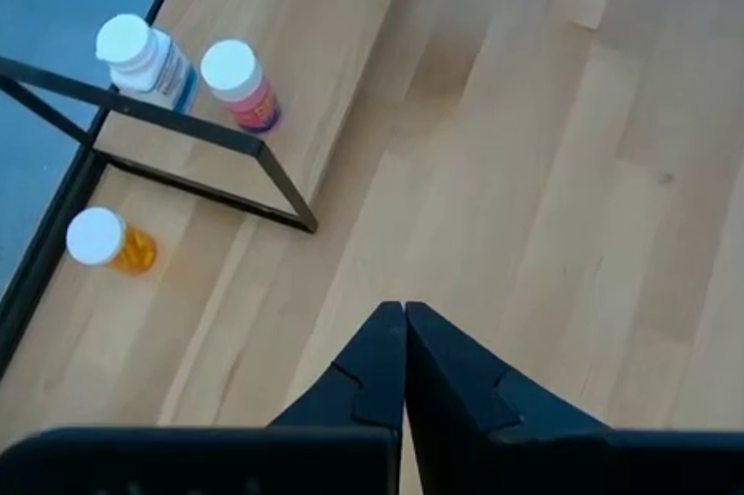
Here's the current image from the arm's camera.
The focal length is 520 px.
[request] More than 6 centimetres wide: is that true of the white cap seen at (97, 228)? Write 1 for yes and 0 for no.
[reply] 0
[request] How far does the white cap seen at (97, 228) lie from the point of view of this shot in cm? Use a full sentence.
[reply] Relative to the camera, the white cap seen at (97, 228) sits at a depth of 40.1 centimetres.
